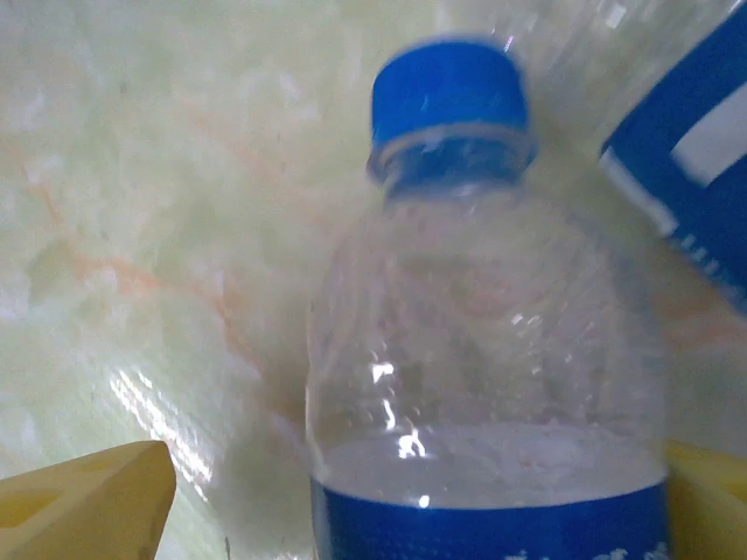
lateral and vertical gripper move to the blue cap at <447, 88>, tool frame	right: 1.1 cm; up: 6.9 cm
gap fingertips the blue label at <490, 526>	3.9 cm
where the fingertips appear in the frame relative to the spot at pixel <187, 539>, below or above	above
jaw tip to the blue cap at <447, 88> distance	7.3 cm
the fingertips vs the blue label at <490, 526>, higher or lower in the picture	higher
